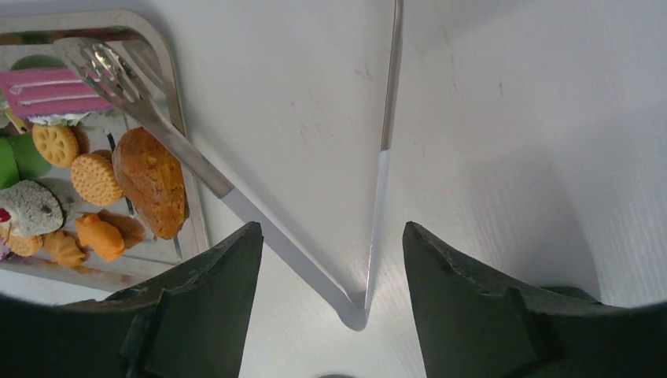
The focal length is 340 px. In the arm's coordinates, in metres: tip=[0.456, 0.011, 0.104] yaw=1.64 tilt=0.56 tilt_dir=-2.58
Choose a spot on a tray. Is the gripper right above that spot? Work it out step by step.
Tray: at (28, 33)
Where the gripper would land: (371, 163)
Gap right in the image ~ -0.268 m
Gap up in the image ~ 0.082 m
Image right, in the arm's axes = (cos(yaw), sin(yaw)) = (cos(1.64), sin(1.64)) = (-0.069, 0.998)
Image up, in the arm's axes = (-sin(yaw), cos(yaw)) = (-0.998, -0.069)
Move = gap right * image right + gap up * image up = -0.268 * (-0.069, 0.998) + 0.082 * (-0.998, -0.069) = (-0.063, -0.273) m
Target = tip + move = (0.456, 0.011) + (-0.063, -0.273) = (0.393, -0.262) m
Length of the move = sqrt((-0.063)**2 + (-0.273)**2) = 0.280 m
Lined up (within 0.02 m)? 0.280 >= 0.02, so no
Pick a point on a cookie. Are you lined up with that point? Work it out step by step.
Cookie: at (91, 175)
Where the gripper would land: (371, 163)
Gap right in the image ~ -0.242 m
Gap up in the image ~ -0.029 m
Image right, in the arm's axes = (cos(yaw), sin(yaw)) = (cos(1.64), sin(1.64)) = (-0.069, 0.998)
Image up, in the arm's axes = (-sin(yaw), cos(yaw)) = (-0.998, -0.069)
Move = gap right * image right + gap up * image up = -0.242 * (-0.069, 0.998) + (-0.029) * (-0.998, -0.069) = (0.046, -0.240) m
Target = tip + move = (0.456, 0.011) + (0.046, -0.240) = (0.502, -0.229) m
Length of the move = sqrt(0.046**2 + (-0.240)**2) = 0.244 m
Lined up (within 0.02 m)? 0.244 >= 0.02, so no
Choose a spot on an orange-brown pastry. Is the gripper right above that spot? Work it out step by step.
Orange-brown pastry: at (146, 167)
Where the gripper would land: (371, 163)
Gap right in the image ~ -0.168 m
Gap up in the image ~ -0.011 m
Image right, in the arm's axes = (cos(yaw), sin(yaw)) = (cos(1.64), sin(1.64)) = (-0.069, 0.998)
Image up, in the arm's axes = (-sin(yaw), cos(yaw)) = (-0.998, -0.069)
Move = gap right * image right + gap up * image up = -0.168 * (-0.069, 0.998) + (-0.011) * (-0.998, -0.069) = (0.023, -0.167) m
Target = tip + move = (0.456, 0.011) + (0.023, -0.167) = (0.479, -0.156) m
Length of the move = sqrt(0.023**2 + (-0.167)**2) = 0.169 m
Lined up (within 0.02 m)? 0.169 >= 0.02, so no
